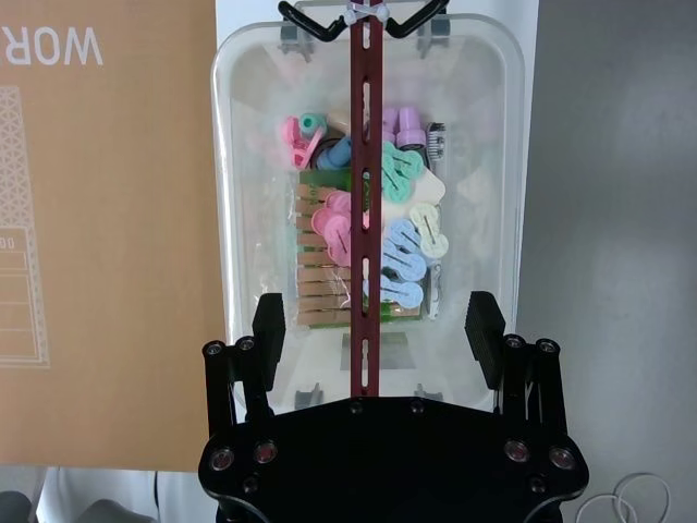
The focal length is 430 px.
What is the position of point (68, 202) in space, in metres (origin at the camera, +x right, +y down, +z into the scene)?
(-0.314, -0.068, 0.478)

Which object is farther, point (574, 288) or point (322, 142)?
point (574, 288)

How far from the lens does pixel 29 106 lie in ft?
1.51

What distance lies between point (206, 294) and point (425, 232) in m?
0.26

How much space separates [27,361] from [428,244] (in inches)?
19.60

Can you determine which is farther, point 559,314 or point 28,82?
point 559,314

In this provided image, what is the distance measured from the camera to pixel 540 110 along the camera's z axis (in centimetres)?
92.9

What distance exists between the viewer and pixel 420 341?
1.331 feet

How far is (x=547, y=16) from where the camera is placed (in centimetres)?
89.6

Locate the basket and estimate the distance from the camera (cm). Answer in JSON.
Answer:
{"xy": [225, 219], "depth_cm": 27.5}

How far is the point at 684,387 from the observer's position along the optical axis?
3.341 feet

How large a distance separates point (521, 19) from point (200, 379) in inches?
19.93

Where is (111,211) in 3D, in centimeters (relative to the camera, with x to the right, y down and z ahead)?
(-26.4, -5.7, 47.8)

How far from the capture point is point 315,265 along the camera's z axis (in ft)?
1.30

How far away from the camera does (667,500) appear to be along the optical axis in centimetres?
107.0

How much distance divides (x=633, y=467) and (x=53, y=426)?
1.25 metres

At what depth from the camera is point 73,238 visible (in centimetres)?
48.5

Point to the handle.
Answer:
[368, 219]

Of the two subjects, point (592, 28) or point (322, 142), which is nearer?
point (322, 142)
